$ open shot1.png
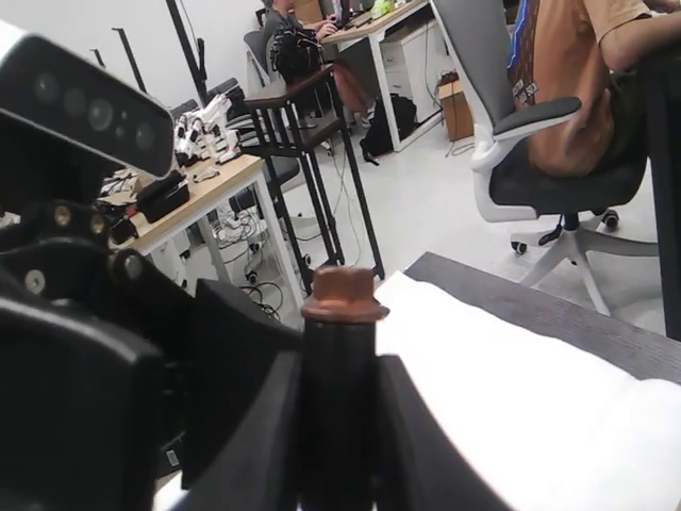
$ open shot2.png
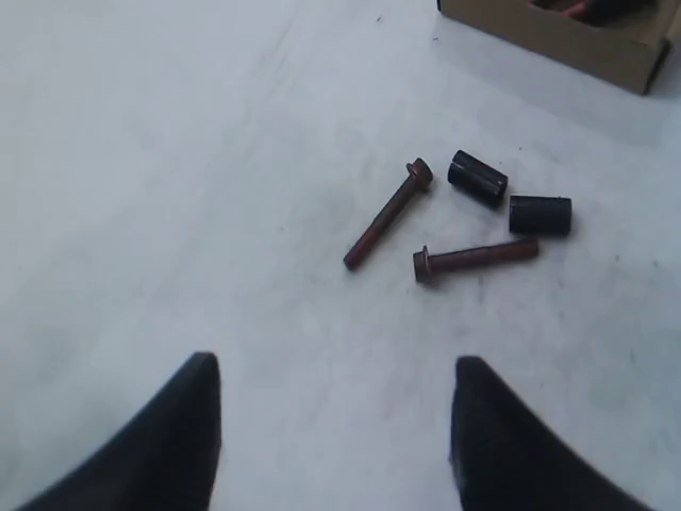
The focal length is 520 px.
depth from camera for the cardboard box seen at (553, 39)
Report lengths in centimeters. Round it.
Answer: 32
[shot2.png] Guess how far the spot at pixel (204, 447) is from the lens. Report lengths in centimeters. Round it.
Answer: 11
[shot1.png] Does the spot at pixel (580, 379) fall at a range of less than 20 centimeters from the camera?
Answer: no
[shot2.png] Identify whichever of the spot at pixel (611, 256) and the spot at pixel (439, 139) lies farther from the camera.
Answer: spot at pixel (439, 139)
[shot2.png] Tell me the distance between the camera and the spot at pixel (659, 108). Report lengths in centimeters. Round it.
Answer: 31
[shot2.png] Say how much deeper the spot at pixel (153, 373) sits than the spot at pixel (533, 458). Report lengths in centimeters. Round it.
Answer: 25
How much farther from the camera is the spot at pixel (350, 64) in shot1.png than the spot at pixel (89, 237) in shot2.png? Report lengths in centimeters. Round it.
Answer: 311
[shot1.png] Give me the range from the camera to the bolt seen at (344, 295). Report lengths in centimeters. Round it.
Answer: 12
